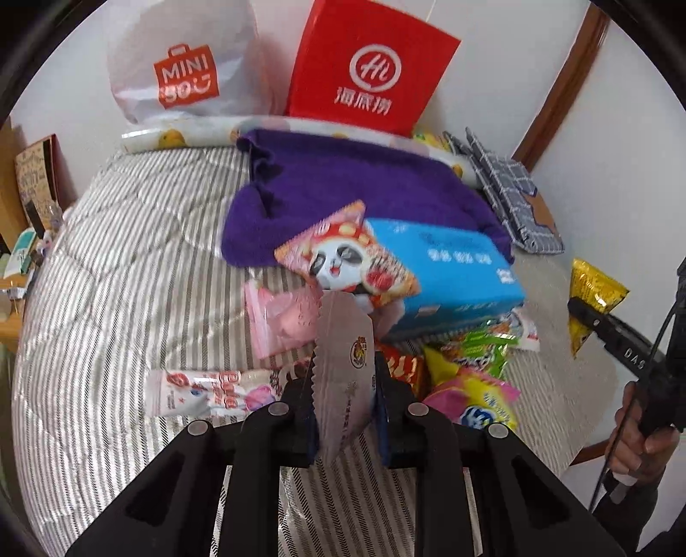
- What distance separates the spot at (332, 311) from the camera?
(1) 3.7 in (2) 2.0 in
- 1
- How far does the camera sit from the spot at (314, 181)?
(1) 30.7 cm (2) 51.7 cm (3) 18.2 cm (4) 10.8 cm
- 1
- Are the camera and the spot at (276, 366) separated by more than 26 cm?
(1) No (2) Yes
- 1
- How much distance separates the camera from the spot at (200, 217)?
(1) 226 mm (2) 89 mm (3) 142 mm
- 1
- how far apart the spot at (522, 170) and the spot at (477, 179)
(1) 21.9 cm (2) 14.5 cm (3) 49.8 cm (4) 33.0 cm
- 1
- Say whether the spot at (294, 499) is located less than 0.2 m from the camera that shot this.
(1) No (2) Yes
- 2
